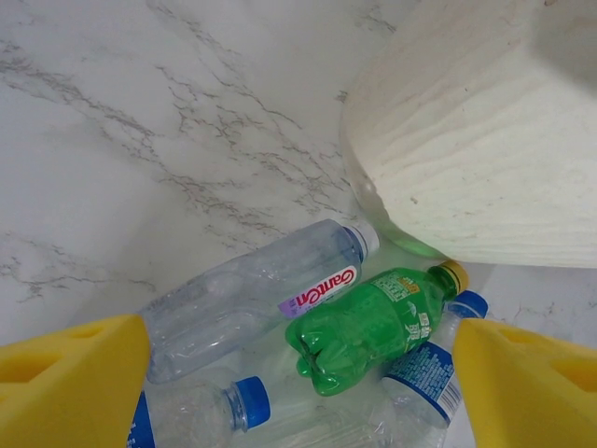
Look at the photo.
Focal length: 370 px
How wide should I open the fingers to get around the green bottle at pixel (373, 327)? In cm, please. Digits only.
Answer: 5.7
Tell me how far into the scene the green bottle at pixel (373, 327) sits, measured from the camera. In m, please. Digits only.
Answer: 0.253
